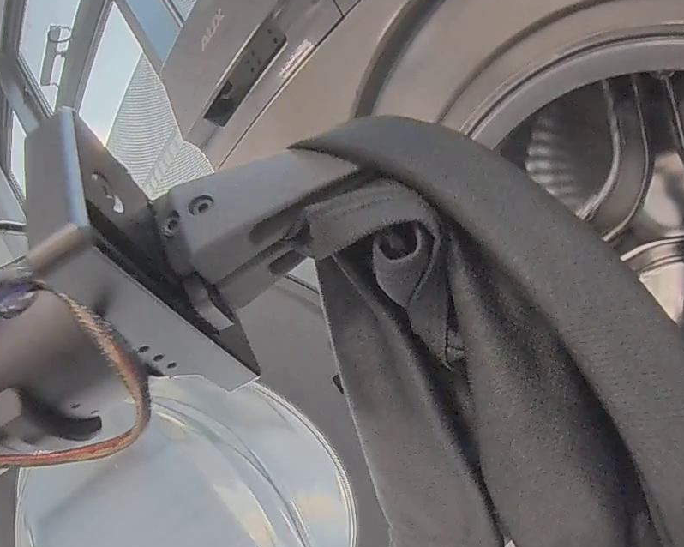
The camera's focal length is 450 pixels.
In this image, the spot at pixel (254, 30) is behind the spot at pixel (382, 176) by roughly eighteen centimetres.
The spot at pixel (254, 30) lies at a distance from the spot at pixel (311, 354) of about twenty-four centimetres.
A string stretched from the spot at pixel (352, 195) to the spot at pixel (567, 31) would measure seventeen centimetres.
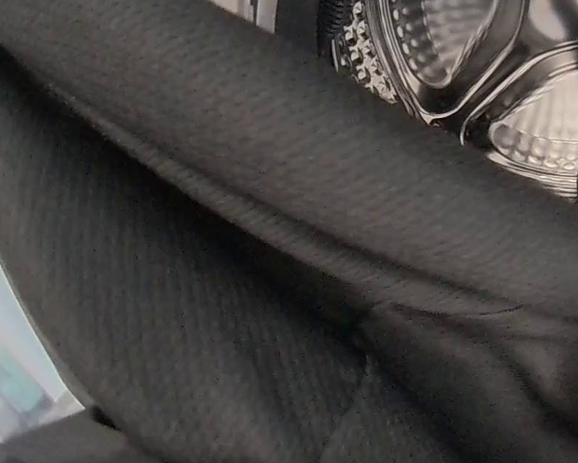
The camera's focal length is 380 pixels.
The spot at pixel (329, 47) lies at a distance from the spot at pixel (535, 31) of about twenty-six centimetres.
A string stretched from the spot at pixel (552, 131) to the spot at pixel (486, 39) would measure fifteen centimetres.
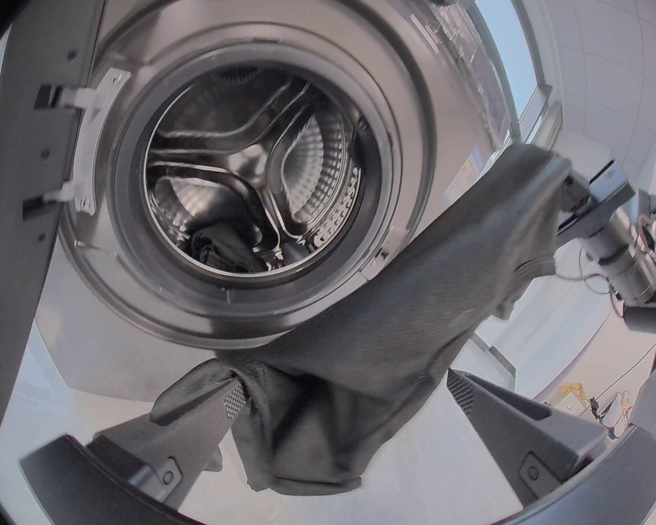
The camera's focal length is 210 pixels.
The spot at pixel (330, 179) lies at a distance from the spot at pixel (360, 208) of about twenty-seven centimetres.
A string stretched from the spot at pixel (431, 172) to the spot at pixel (389, 117) would measure eleven centimetres.
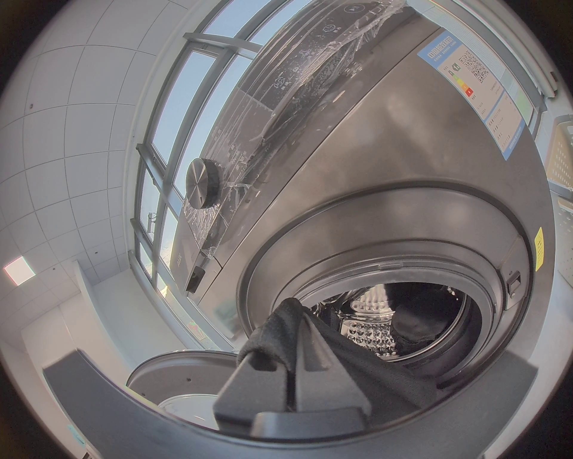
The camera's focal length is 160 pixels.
The spot at pixel (237, 199) lies at a distance from the spot at pixel (162, 246) of about two hundred sixty-two centimetres.
A string stretched from the spot at pixel (207, 303) to the spot at pixel (210, 121) would measure one hundred forty centimetres.
